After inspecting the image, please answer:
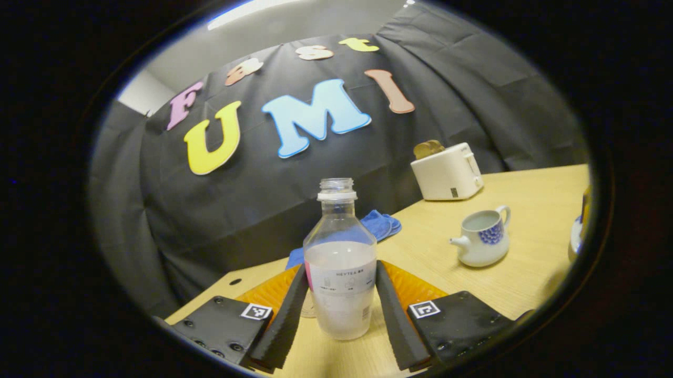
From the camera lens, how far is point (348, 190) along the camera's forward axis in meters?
0.123

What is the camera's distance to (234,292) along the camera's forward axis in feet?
1.091

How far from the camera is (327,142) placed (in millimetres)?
572

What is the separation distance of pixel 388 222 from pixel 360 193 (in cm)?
16.8

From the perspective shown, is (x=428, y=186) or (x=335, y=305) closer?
(x=335, y=305)

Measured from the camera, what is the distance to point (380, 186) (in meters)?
0.583

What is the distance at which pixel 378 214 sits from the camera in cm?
53.6

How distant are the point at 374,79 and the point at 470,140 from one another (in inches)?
20.51

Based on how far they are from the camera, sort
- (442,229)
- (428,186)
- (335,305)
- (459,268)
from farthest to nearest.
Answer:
(428,186) → (442,229) → (459,268) → (335,305)

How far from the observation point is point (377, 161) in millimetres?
583

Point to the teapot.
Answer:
(480, 242)

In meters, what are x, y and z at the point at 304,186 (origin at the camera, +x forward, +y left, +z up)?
(0.561, 0.111, 0.021)

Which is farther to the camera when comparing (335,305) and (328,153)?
(328,153)

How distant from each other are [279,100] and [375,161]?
48.0cm

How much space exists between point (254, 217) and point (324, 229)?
51.5 cm

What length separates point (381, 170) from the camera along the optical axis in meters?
0.584

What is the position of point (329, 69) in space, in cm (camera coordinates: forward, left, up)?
(58.8, 3.5, 65.5)

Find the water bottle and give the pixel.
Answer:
[340, 272]

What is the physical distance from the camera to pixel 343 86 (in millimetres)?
585

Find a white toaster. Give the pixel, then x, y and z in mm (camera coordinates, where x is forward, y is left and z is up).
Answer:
(447, 170), at (389, -303, 67)
